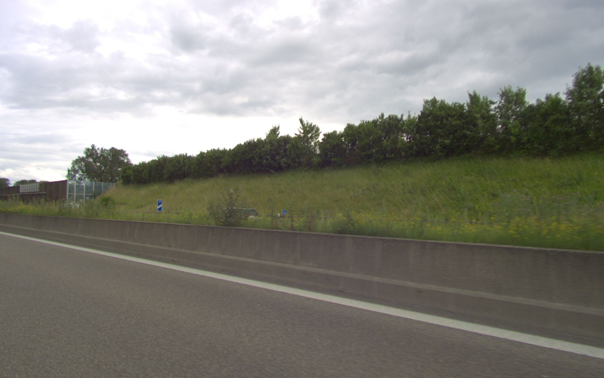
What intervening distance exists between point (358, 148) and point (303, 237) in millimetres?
41042

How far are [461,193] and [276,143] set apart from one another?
29.7 meters

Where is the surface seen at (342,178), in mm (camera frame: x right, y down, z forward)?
(4732, -1214, 44997)

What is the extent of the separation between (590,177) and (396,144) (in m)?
19.2

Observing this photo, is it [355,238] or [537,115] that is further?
[537,115]

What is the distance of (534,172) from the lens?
32.1m

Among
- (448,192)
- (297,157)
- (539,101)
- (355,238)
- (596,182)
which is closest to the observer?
(355,238)

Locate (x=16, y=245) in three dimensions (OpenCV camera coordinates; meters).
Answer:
(-9.95, 1.91, 12.65)

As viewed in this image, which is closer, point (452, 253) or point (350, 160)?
point (452, 253)

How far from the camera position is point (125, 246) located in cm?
1076

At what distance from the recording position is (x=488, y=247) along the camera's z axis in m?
4.91

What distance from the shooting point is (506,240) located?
16.7ft

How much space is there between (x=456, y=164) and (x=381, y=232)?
35.6 meters

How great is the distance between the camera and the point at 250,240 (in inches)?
298

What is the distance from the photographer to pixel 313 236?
6645 mm

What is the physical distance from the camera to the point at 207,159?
6559 centimetres

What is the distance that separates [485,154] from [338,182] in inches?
597

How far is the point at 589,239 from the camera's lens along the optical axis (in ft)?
14.9

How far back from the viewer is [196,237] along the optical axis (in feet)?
28.8

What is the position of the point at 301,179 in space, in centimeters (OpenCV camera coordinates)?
(-15, -127, 4940)

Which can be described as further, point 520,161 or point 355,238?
point 520,161

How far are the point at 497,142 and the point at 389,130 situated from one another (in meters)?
12.0

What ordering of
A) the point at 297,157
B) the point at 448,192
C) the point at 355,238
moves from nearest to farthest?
1. the point at 355,238
2. the point at 448,192
3. the point at 297,157
